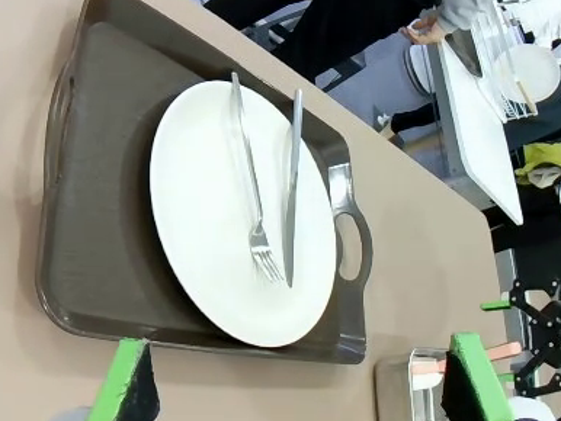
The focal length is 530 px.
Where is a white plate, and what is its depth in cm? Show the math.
Position in the image: (208, 212)
Edge pixels: (199, 85), (286, 344)
Apparent size = √((286 − 199)² + (344 − 85)²) = 273 px
Real size ≈ 25.1 cm
Depth = focal length × real size ÷ apparent size = 530 × 25.1 ÷ 273 = 48.7 cm
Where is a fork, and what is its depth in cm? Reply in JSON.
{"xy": [259, 240], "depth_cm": 49.6}
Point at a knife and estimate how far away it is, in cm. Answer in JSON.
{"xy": [291, 189], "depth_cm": 55.1}
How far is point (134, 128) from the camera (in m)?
0.421
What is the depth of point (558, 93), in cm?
226.5
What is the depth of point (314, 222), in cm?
57.7
